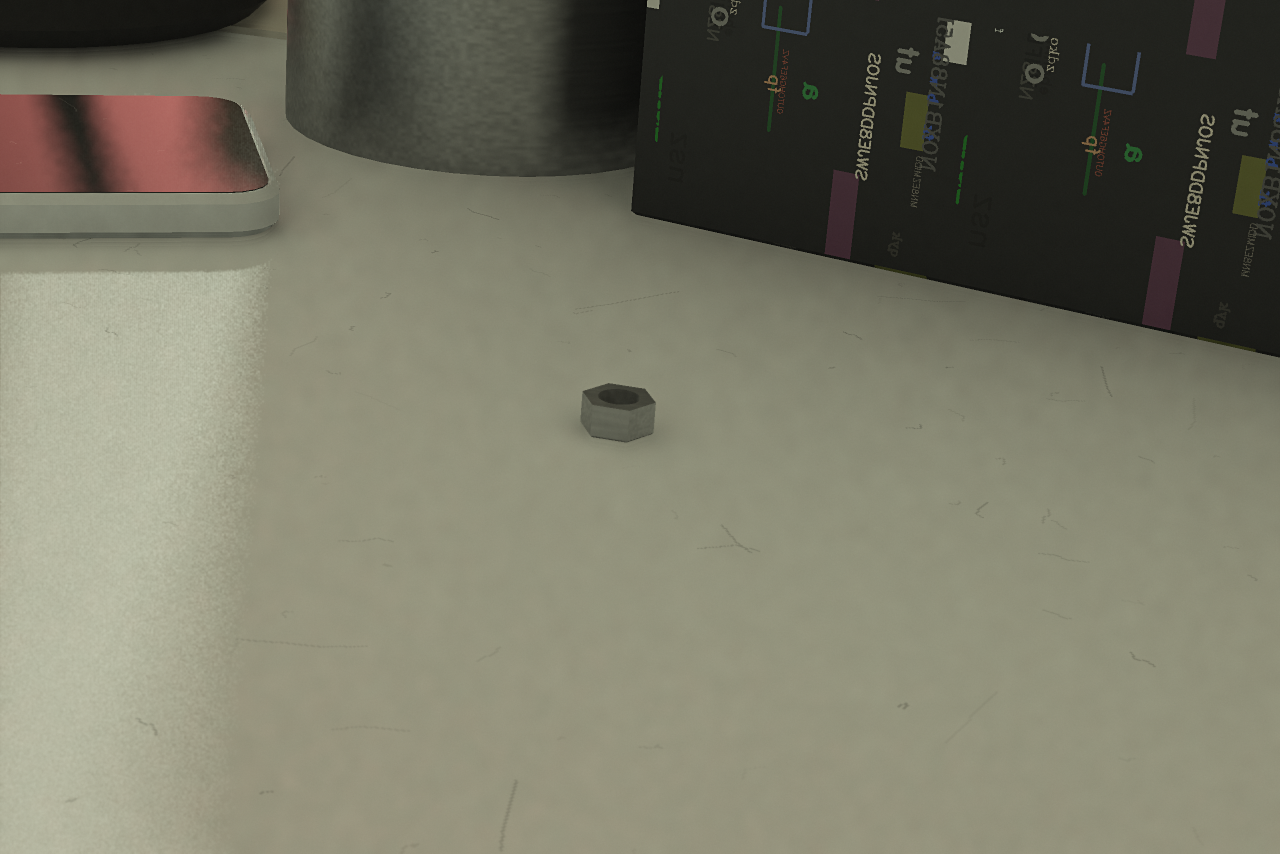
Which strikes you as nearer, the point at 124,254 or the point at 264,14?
the point at 124,254

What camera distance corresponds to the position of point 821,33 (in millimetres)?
421

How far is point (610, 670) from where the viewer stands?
0.279 meters

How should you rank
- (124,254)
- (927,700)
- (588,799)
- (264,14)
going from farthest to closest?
(264,14)
(124,254)
(927,700)
(588,799)

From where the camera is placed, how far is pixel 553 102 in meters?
0.465

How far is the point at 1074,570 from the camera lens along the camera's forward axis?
31.5 cm

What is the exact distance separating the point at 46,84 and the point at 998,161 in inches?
8.37

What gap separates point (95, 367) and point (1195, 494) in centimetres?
16.4

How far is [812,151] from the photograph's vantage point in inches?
16.89

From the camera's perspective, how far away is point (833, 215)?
1.414 ft

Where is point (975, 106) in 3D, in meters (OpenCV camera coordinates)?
(0.058, -0.056, 0.412)

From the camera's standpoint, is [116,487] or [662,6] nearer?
[116,487]

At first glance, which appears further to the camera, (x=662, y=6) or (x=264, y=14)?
(x=264, y=14)

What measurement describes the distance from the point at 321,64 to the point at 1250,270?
0.188 m

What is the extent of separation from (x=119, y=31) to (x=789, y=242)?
0.180 meters

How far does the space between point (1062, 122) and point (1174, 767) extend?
16.6 centimetres

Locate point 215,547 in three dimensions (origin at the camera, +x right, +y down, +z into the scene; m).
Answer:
(-0.054, 0.015, 0.302)

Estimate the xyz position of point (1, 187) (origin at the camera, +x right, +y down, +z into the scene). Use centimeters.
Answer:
(-11.0, -4.1, 40.9)

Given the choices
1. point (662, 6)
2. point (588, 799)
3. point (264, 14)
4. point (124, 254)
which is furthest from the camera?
point (264, 14)

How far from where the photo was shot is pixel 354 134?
1.550 ft

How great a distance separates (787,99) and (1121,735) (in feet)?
0.601

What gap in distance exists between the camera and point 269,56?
54.5cm

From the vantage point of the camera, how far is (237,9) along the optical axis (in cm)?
55.5
